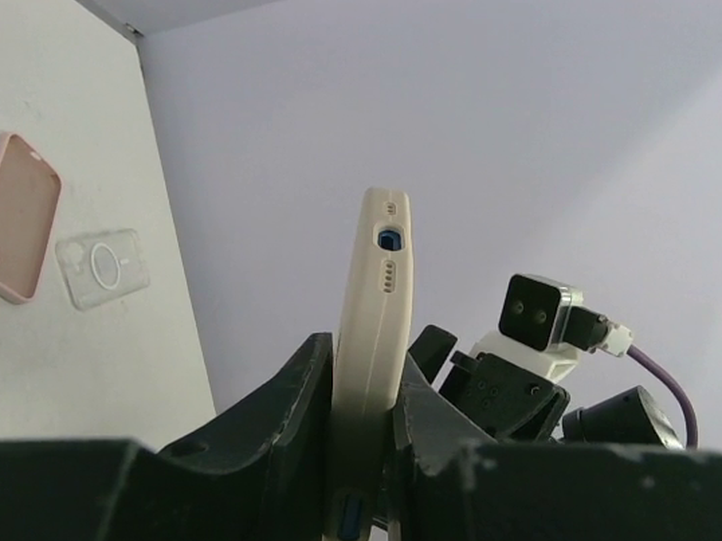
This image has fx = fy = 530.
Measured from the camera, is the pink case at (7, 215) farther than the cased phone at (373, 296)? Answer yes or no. Yes.
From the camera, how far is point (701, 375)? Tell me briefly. Somewhere near 806 mm.
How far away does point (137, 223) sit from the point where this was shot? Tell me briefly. Around 703 mm.
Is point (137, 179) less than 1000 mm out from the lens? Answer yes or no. Yes.
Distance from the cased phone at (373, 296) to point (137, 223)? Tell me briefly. 670 mm
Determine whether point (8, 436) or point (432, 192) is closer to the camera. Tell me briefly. Point (8, 436), it seems.
